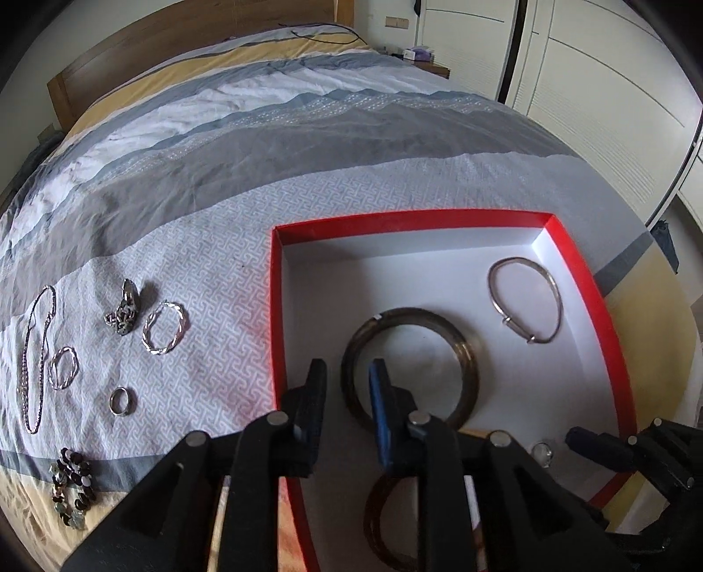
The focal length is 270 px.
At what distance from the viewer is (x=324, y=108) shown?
1.045 ft

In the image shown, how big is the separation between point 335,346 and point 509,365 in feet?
0.357

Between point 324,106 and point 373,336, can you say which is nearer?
point 373,336

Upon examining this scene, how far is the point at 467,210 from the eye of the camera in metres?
0.152

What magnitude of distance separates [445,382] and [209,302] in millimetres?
151

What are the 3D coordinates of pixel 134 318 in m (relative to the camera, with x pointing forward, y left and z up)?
(0.154, 0.158, -0.016)

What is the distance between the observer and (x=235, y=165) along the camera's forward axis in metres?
0.236

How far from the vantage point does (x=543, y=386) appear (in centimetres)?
13.5

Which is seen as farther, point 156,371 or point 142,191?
point 142,191

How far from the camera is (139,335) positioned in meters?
0.147

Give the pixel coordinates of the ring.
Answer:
(541,452)

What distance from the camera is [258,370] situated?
5.46 inches

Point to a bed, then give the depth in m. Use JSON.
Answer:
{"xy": [308, 145], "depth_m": 0.250}

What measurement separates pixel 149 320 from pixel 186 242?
0.068 metres

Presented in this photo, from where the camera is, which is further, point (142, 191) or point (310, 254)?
point (142, 191)

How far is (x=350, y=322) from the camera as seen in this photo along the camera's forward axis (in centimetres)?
15.2

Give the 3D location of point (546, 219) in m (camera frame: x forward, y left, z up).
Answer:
(0.162, -0.155, 0.060)

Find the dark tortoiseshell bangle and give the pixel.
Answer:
[462, 352]

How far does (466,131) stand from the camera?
289 millimetres

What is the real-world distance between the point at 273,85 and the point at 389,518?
674 millimetres
